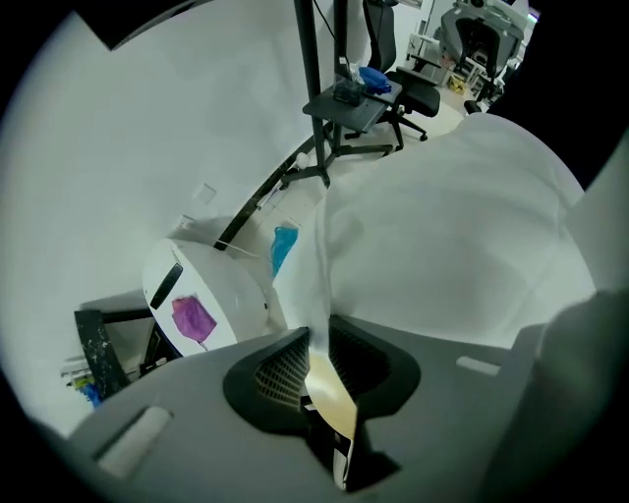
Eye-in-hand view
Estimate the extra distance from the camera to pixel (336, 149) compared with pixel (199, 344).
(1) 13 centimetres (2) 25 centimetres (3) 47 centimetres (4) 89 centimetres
3

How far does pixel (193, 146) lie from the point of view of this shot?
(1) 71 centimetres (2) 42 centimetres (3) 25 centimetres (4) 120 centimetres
2

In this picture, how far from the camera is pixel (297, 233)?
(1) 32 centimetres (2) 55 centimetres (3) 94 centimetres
3

